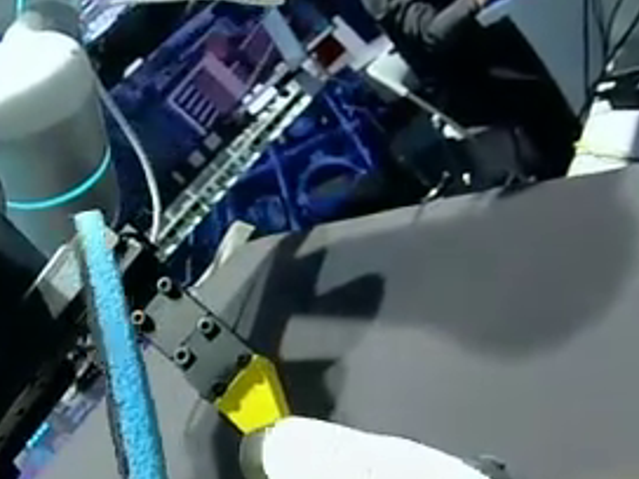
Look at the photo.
Input: Figure out whether pixel <257, 1> or pixel <377, 104> is nearer the camera. Use a full sentence.
Output: Comparing how far pixel <377, 104> and pixel <257, 1> are from the camera, the nearer is pixel <257, 1>.
Input: Camera-to-pixel <323, 414> range? Measure in centimetres. A rough figure will do. Use a full sentence.
Output: Pixel <323, 414> sits 31 cm from the camera.
Input: Which object lies further away from the lens, pixel <304, 62> or pixel <520, 285>? Use a full sentence.
Output: Between pixel <304, 62> and pixel <520, 285>, the more distant from the lens is pixel <304, 62>.
Input: What's the z-distance of pixel <264, 111> from the camera? Measure in centimetres. A rough figure will do. Use a full sentence.
Output: The camera depth at pixel <264, 111> is 258 cm.
Input: Compute the norm of the vector from pixel <313, 125> to pixel <323, 414>. Measure in centimetres. A rough figure will do. Use a full sentence.
Output: The Euclidean distance from pixel <313, 125> to pixel <323, 414> measures 241 cm.
Input: How far does pixel <313, 125> lie from the point of view of this shot? Measure in centimetres. A rough figure will do. Use a full sentence.
Output: In this image, the depth of pixel <313, 125> is roughly 261 cm.
Input: Give the 3D distance separating pixel <264, 111> and pixel <304, 62>. Measure in centimetres. A rough figure will do. Use a full sentence.
Output: Between pixel <264, 111> and pixel <304, 62>, the distance is 38 cm.
